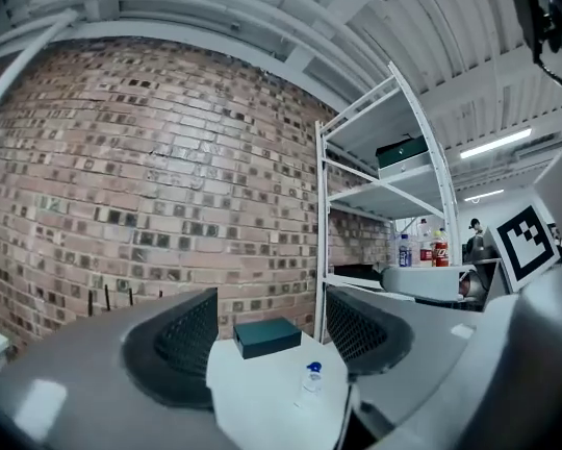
Query: From this vantage point, how far off is the point at (367,147) (metres)? Answer in JSON.
Result: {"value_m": 0.962}
Query: From this vantage point, how far off is the point at (325,109) (metres)? Answer in JSON.
Result: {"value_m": 1.101}
Query: From this vantage point, how far off is the point at (254,130) (metres)? Answer in JSON.
Result: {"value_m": 0.736}
Query: From this vantage point, how far off is the point at (224,350) (metres)? Answer in JSON.
Result: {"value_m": 0.484}
Query: From this vantage point, how far off is the point at (144,120) (metres)? Answer in JSON.
Result: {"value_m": 0.459}
Query: From this vantage point, how far off is the point at (139,175) (metres)? Answer in JSON.
Result: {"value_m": 0.459}
